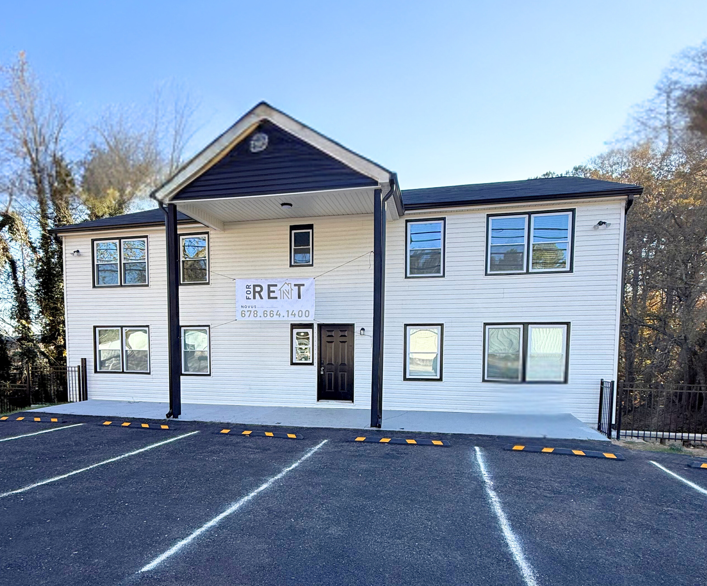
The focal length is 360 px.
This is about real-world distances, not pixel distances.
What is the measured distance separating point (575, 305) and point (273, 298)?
6.49 meters

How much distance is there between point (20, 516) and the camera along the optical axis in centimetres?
359

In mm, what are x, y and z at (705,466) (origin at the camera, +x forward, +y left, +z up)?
(5417, -5087, -2512)

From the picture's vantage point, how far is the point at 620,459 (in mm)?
5617

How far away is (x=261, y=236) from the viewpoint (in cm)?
891

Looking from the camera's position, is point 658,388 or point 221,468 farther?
point 658,388

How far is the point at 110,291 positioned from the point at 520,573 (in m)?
10.6

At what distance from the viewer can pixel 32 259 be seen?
1235cm

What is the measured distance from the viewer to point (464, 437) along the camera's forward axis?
6549 mm

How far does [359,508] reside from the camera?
390cm

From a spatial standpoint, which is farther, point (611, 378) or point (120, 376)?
point (120, 376)

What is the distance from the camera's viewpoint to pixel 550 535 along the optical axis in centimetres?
346

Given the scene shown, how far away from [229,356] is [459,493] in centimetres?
652

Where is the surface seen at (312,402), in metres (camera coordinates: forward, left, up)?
(8.67, 1.02, -2.64)

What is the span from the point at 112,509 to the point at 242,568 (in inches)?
75.7

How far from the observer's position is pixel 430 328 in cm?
835

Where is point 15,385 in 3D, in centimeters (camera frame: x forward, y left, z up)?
(1002, 974, -264)

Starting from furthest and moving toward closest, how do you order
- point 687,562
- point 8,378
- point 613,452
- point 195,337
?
point 8,378
point 195,337
point 613,452
point 687,562

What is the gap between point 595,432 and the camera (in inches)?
277

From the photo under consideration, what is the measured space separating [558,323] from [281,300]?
602cm

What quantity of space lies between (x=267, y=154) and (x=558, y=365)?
24.8 ft

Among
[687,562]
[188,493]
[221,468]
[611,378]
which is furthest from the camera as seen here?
[611,378]

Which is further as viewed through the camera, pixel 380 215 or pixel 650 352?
pixel 650 352
